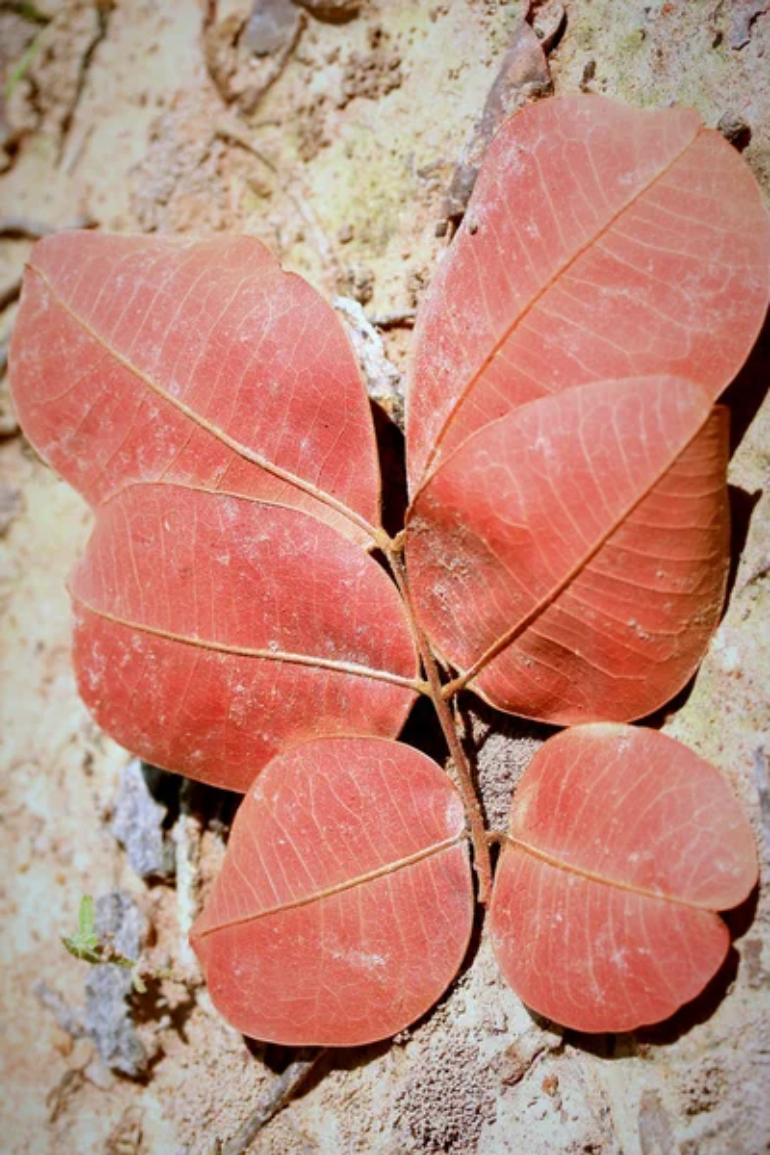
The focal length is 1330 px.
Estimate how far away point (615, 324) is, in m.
0.137
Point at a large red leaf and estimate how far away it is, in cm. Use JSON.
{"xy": [193, 376], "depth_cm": 15.3}
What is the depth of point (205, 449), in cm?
15.3
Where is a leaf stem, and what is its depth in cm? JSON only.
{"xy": [449, 734], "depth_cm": 15.0}
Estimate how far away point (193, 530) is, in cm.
14.9
